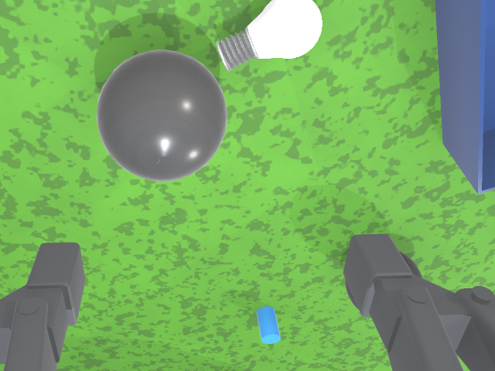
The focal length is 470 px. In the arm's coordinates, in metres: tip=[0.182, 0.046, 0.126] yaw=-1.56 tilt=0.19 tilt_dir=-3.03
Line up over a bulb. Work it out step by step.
Bulb: pixel (274, 33)
Going straight down, the gripper lands at: (187, 18)
Offset right in the picture ≈ 0.040 m
Offset up in the picture ≈ 0.004 m
Picture right, in the arm's axes = (cos(yaw), sin(yaw)) = (cos(-1.56), sin(-1.56)) = (0.011, -1.000)
Picture up, in the arm's axes = (-sin(yaw), cos(yaw)) = (1.000, 0.011)
Move = offset right · picture right + offset up · picture up = 0.040 · (0.011, -1.000) + 0.004 · (1.000, 0.011) = (0.004, -0.040) m
Target = tip + move = (0.182, 0.046) + (0.004, -0.040) = (0.186, 0.006) m
Length of the move = √(0.004² + (-0.040)²) = 0.040 m
Lined up before the move (within 0.02 m)? 0.040 ≥ 0.02, so no
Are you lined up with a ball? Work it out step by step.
Ball: pixel (162, 115)
Going straight down, the gripper lands at: (187, 18)
Offset right in the picture ≈ -0.014 m
Offset up in the picture ≈ -0.017 m
Picture right, in the arm's axes = (cos(yaw), sin(yaw)) = (cos(-1.56), sin(-1.56)) = (0.011, -1.000)
Picture up, in the arm's axes = (-sin(yaw), cos(yaw)) = (1.000, 0.011)
Move = offset right · picture right + offset up · picture up = -0.014 · (0.011, -1.000) + (-0.017) · (1.000, 0.011) = (-0.017, 0.014) m
Target = tip + move = (0.182, 0.046) + (-0.017, 0.014) = (0.165, 0.060) m
Length of the move = √((-0.017)² + 0.014²) = 0.022 m
Lined up (within 0.02 m)? 0.022 ≥ 0.02, so no
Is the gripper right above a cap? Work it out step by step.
Cap: pixel (268, 325)
Going straight down, the gripper lands at: (187, 18)
Offset right in the picture ≈ 0.070 m
Offset up in the picture ≈ -0.279 m
Picture right, in the arm's axes = (cos(yaw), sin(yaw)) = (cos(-1.56), sin(-1.56)) = (0.011, -1.000)
Picture up, in the arm's axes = (-sin(yaw), cos(yaw)) = (1.000, 0.011)
Move = offset right · picture right + offset up · picture up = 0.070 · (0.011, -1.000) + (-0.279) · (1.000, 0.011) = (-0.278, -0.073) m
Target = tip + move = (0.182, 0.046) + (-0.278, -0.073) = (-0.096, -0.027) m
Length of the move = √((-0.278)² + (-0.073)²) = 0.287 m
Lined up (within 0.02 m)? 0.287 ≥ 0.02, so no
